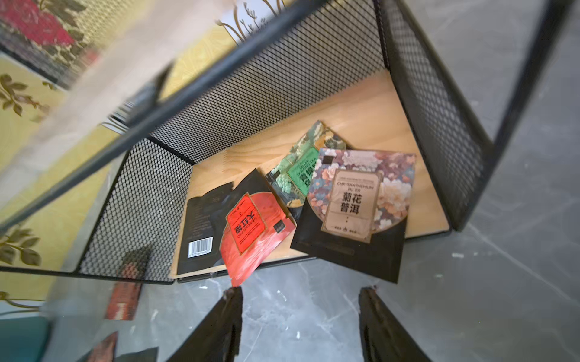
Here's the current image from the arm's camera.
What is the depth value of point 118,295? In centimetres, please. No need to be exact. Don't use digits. Twenty-nine centimetres
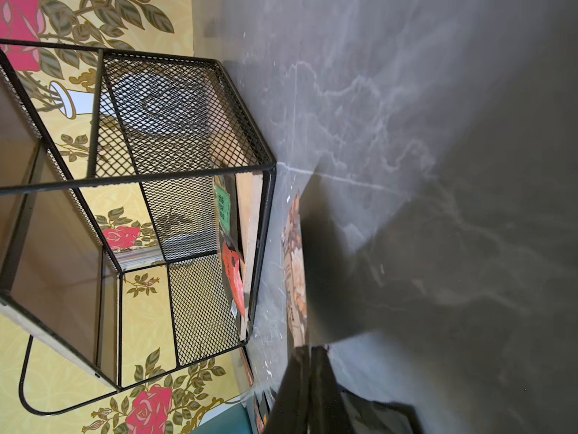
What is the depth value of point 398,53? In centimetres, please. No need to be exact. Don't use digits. Seven centimetres
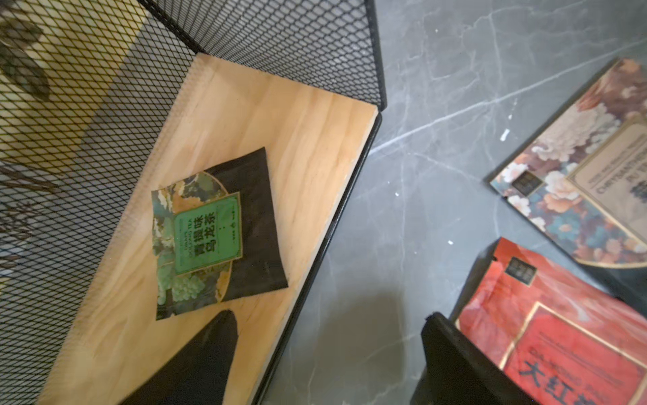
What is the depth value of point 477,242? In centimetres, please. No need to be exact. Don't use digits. Eleven centimetres
